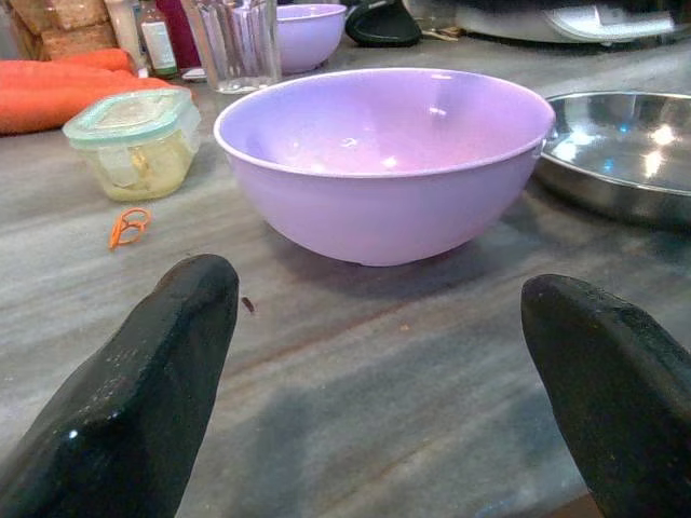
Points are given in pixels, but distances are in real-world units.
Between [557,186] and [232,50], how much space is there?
0.832ft

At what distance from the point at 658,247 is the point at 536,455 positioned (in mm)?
127

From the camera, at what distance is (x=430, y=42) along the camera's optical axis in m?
0.62

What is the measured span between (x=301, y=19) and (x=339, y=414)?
1.464 ft

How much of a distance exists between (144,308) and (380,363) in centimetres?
9.4

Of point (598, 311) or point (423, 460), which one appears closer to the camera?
point (598, 311)

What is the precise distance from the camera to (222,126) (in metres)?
0.19

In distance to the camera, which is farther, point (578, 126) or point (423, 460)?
point (578, 126)

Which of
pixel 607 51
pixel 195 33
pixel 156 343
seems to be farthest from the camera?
pixel 607 51

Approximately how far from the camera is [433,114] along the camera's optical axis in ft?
0.79

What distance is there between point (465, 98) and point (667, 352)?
189mm

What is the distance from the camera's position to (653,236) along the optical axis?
20.0cm

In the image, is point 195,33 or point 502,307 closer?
point 502,307

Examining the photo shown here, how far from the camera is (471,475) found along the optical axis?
0.12 m

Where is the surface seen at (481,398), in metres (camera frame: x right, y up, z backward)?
(0.041, -0.044, -0.136)

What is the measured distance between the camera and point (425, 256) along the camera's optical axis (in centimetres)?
17.3

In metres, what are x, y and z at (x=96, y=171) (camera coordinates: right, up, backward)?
(-0.144, 0.049, -0.247)

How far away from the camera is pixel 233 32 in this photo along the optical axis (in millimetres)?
323

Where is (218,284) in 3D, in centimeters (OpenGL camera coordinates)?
(-2.6, -0.5, -8.7)

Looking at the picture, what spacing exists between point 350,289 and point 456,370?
57 mm

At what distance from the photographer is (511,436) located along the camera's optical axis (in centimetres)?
12.6

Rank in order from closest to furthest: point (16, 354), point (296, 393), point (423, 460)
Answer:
1. point (423, 460)
2. point (296, 393)
3. point (16, 354)

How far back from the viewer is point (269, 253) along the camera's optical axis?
0.21 metres
